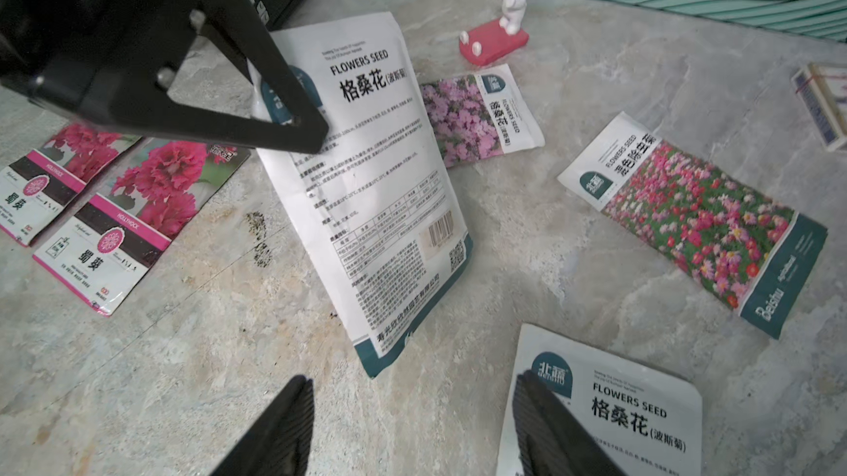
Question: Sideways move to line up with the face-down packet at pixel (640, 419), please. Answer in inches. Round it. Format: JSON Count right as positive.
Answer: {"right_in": 6}

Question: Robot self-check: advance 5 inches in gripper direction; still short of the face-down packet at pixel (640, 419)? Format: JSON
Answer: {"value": false}

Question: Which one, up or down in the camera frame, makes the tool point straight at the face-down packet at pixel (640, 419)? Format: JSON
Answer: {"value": "down"}

